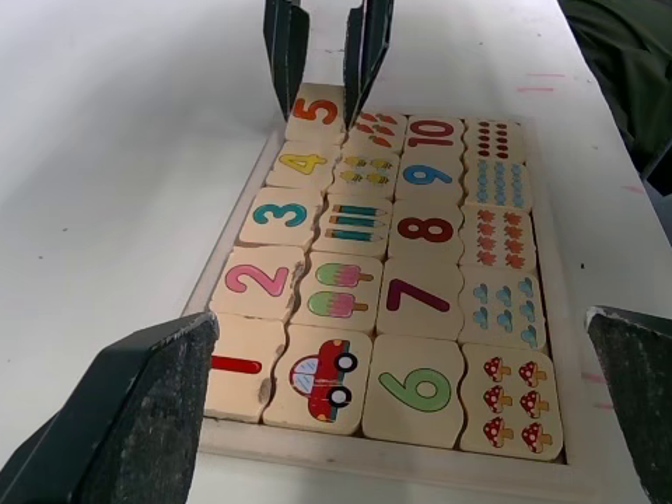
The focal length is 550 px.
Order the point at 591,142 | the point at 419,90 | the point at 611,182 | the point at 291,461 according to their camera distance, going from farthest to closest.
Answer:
the point at 419,90
the point at 591,142
the point at 611,182
the point at 291,461

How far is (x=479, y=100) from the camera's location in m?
0.30

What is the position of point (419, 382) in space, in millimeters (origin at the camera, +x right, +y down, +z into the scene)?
(25, 40, 165)

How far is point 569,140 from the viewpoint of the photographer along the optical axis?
273mm

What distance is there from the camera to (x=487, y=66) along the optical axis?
0.34 meters

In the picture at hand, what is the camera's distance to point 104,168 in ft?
0.84

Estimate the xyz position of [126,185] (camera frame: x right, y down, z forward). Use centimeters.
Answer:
(-9.2, -2.9, 24.7)

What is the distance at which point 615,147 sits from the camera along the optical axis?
0.27 meters

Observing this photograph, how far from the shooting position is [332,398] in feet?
0.53

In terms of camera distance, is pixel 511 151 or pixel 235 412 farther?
pixel 511 151

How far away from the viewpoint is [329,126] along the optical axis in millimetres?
277

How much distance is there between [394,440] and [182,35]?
0.32m

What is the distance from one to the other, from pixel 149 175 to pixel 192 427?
18.6 centimetres

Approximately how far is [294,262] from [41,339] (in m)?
0.09

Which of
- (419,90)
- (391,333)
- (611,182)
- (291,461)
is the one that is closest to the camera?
(291,461)

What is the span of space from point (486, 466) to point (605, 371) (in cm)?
6.4

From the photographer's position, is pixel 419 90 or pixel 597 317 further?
pixel 419 90

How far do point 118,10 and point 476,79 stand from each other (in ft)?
0.88

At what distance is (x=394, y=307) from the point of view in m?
0.19

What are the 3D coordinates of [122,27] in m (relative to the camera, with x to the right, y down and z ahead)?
(-0.147, -0.155, 0.389)

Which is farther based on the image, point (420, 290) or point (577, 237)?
point (577, 237)

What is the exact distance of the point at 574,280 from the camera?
0.657 feet

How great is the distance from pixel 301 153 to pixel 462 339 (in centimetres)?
12.5
